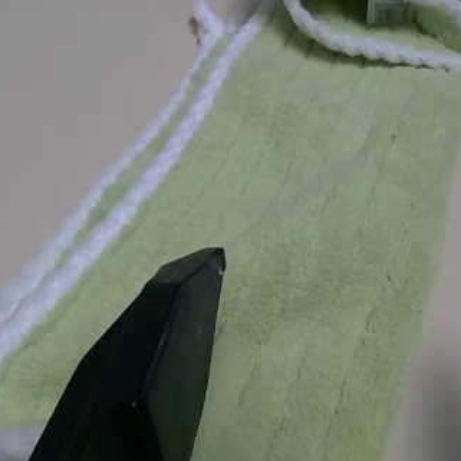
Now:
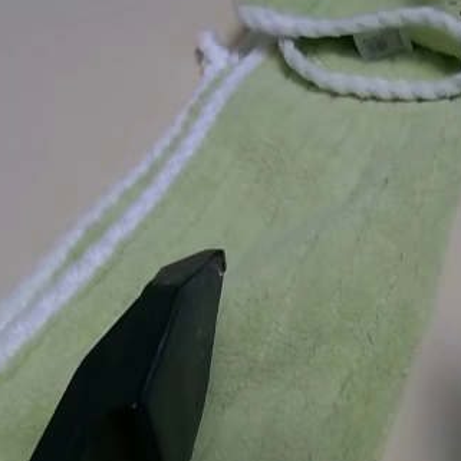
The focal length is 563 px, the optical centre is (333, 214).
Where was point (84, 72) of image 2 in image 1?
[83, 43]
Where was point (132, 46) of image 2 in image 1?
[129, 17]
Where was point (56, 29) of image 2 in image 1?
[49, 1]
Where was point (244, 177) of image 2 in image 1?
[256, 138]
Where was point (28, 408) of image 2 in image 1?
[73, 355]
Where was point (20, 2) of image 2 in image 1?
out of view
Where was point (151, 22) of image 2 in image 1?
out of view
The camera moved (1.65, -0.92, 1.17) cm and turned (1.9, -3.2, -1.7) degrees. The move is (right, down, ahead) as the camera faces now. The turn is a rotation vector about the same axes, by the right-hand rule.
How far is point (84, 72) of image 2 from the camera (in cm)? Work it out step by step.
Match in image 1: (83, 43)
Lens distortion: small
Corrected for the turn = (83, 43) rotated by (-1.9, 3.2, 1.7) degrees = (127, 60)
Parallax in x = 127 - 84 = 43 px
Pixels from centre = 127 - 333 = -206 px
Depth = (focal length * move right - pixels from centre * move ahead) / parallax = (563 * 1.65 - (-206) * 1.17) / 43 = (928.95 - (-241.02)) / 43 = 1169.97 / 43 = 27.2 cm
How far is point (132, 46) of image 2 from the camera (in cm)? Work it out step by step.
Match in image 1: (129, 17)
Lens distortion: small
Corrected for the turn = (129, 17) rotated by (-1.9, 3.2, 1.7) degrees = (171, 36)
Parallax in x = 171 - 132 = 39 px
Pixels from centre = 171 - 333 = -162 px
Depth = (focal length * move right - pixels from centre * move ahead) / parallax = (563 * 1.65 - (-162) * 1.17) / 39 = (928.95 - (-189.54)) / 39 = 1118.49 / 39 = 28.7 cm
